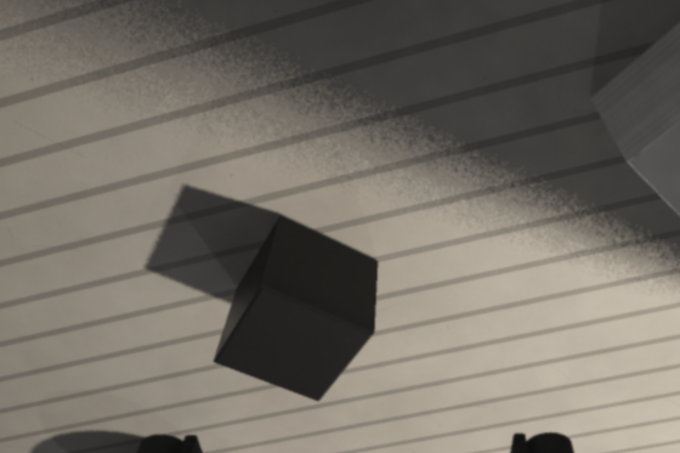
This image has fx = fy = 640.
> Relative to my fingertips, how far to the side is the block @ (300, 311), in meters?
About 0.032 meters left.
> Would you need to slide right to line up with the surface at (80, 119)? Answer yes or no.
no
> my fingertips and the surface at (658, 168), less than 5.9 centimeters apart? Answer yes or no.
no
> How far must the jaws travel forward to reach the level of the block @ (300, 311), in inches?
The block @ (300, 311): 4.2 inches.
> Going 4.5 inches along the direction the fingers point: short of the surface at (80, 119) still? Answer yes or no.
yes
